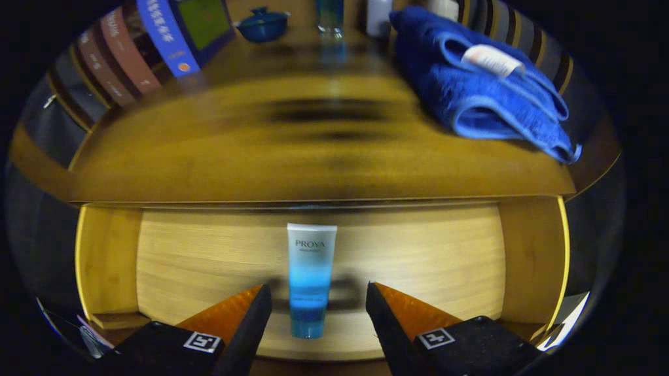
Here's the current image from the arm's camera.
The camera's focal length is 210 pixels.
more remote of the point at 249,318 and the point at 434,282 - the point at 434,282
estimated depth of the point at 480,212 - 16 cm
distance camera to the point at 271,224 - 16 cm
